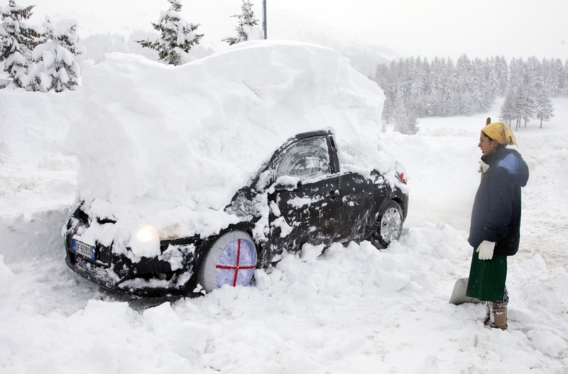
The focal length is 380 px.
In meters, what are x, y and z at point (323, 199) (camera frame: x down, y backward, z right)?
(0.15, -4.36, 0.45)

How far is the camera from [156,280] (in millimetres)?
3377

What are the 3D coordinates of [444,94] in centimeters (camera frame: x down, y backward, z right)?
(-1807, -7350, 3111)

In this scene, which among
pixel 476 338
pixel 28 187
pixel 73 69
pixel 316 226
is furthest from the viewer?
pixel 73 69

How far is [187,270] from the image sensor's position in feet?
11.2

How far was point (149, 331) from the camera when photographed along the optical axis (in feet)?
9.44

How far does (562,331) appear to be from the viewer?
3137 mm

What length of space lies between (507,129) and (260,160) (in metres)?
2.26

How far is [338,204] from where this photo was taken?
454 cm

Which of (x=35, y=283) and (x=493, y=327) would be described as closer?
(x=493, y=327)

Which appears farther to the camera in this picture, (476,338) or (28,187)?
(28,187)

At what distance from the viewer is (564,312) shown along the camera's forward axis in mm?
3383

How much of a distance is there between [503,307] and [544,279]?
1.21 meters

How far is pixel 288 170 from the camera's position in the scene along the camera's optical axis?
13.7ft

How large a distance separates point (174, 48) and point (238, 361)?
2034 centimetres

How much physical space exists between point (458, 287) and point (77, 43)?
103ft

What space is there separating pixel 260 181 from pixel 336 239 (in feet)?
4.35

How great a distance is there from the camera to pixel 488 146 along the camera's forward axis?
3.15 metres

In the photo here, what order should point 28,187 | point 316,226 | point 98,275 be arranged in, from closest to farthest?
1. point 98,275
2. point 316,226
3. point 28,187

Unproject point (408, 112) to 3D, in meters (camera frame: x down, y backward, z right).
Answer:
(-12.82, -65.06, 21.43)

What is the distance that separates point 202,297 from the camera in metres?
3.53

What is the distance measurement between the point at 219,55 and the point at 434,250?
3787mm

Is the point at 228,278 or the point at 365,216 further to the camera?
the point at 365,216
